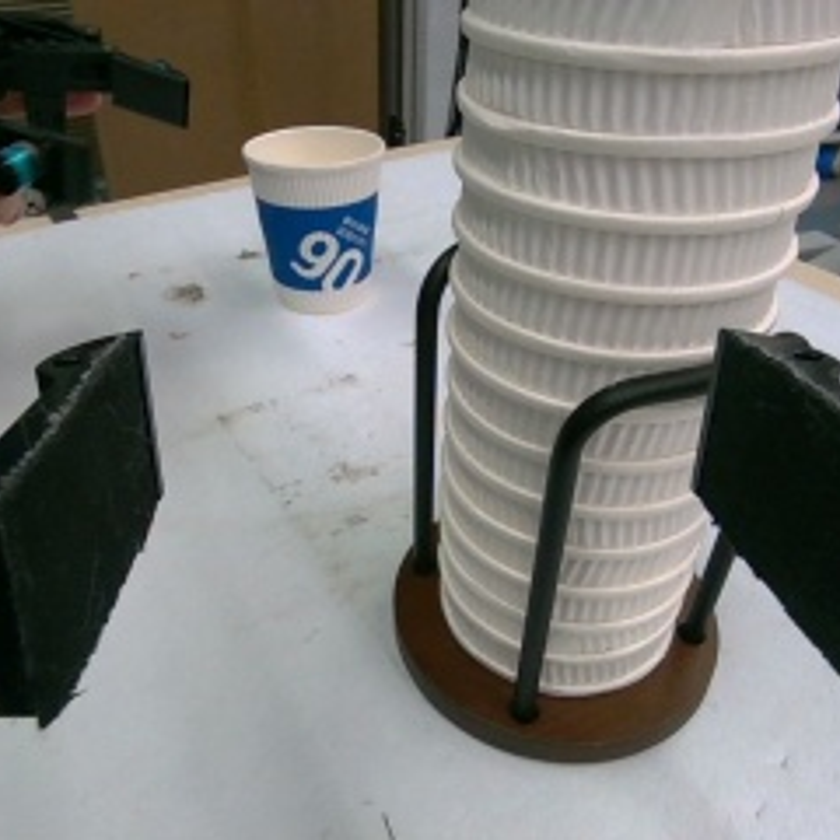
Q1. I'd like the real length of the single cup, please. Answer in millimeters. Roughly is fine. Answer in JSON.
A1. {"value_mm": 114}

Q2. Set the gripper width for the single cup: how wide is it in millimeters? Roughly is fine. Answer in JSON.
A2. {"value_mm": 65}

Q3. Report the depth value at the single cup. Answer in millimeters. Roughly is fine. Answer in JSON.
A3. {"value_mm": 415}

